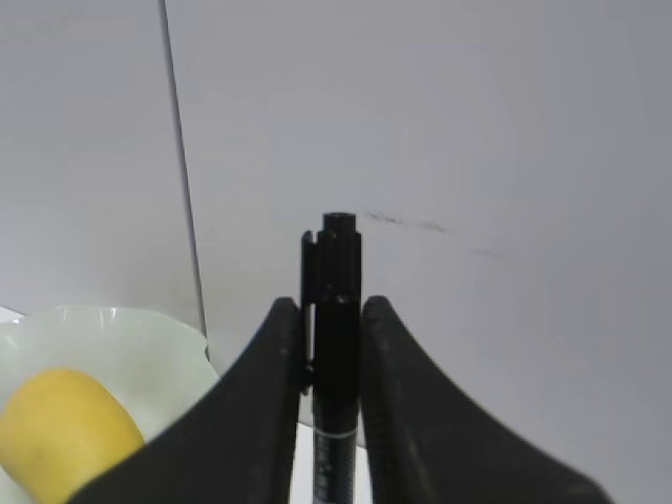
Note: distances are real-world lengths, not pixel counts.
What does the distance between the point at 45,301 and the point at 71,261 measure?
72mm

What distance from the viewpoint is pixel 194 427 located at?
0.235 feet

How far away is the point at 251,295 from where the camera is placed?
1.114 feet

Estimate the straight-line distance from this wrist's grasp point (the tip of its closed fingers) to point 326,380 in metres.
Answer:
0.01

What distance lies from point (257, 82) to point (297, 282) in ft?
0.40

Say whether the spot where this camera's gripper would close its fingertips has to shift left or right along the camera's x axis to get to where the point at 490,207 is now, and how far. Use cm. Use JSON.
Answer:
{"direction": "right", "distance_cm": 7.4}

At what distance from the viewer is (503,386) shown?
0.28 meters

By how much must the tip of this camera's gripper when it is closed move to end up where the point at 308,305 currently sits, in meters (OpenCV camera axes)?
(-0.005, -0.010, -0.009)

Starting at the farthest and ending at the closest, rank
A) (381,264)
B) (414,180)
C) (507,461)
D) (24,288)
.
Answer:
(24,288), (381,264), (414,180), (507,461)

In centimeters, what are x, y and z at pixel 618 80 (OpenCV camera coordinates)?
(11.0, -6.0, 20.4)

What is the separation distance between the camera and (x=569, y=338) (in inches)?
9.84

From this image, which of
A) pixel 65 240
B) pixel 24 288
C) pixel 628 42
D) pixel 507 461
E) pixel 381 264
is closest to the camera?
pixel 507 461

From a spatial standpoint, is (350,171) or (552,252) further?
(350,171)

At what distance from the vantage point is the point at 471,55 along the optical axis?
22.6cm

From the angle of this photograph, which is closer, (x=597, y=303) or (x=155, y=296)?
(x=597, y=303)

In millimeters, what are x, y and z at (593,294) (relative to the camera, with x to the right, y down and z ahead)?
(117, 28, 237)

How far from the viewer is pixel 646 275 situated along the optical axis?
22.3 cm

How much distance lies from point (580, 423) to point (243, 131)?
0.777 feet

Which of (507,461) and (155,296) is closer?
(507,461)

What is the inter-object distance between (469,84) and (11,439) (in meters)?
0.32

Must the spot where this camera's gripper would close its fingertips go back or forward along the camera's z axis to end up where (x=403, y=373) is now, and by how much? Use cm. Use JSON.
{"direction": "back", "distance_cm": 3.5}

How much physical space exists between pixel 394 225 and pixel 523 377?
10.3 cm

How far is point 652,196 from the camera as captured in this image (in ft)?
0.70

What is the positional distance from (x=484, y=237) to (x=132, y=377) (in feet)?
0.93

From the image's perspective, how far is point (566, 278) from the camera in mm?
241

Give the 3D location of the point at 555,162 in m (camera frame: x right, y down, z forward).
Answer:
(0.095, -0.031, 0.225)

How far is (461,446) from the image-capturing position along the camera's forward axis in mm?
66
